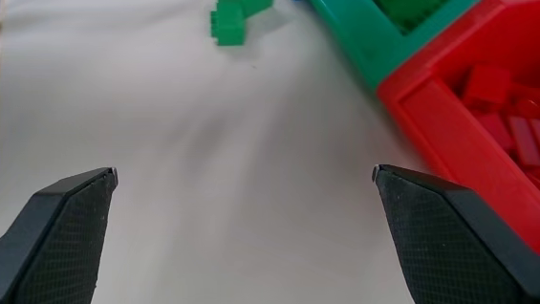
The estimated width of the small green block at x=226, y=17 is 1.0 in.
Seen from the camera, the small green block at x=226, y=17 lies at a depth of 10.8 in.
